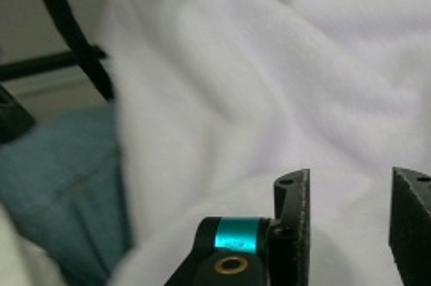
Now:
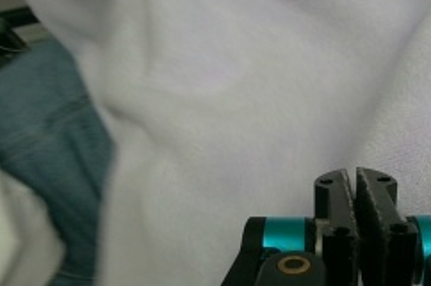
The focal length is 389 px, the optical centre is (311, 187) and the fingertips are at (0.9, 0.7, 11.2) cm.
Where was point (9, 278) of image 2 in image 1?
out of view
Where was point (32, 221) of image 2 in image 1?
[47, 278]
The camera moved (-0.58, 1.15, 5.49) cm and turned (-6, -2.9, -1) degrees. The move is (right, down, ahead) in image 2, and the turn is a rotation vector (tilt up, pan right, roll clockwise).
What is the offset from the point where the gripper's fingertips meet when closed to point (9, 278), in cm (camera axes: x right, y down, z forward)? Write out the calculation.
In image 1: out of view, so can't triangulate
Estimated depth: about 21.9 cm
Right of the camera: about -17.2 cm
Down from the camera: about 5.2 cm
From the fingertips = (right, down, depth) - fingertips = (-17.2, 5.2, 21.9) - (0.9, 0.7, 11.2) = (-18.1, 4.5, 10.7) cm
Would closing now pinch that exact spot? no
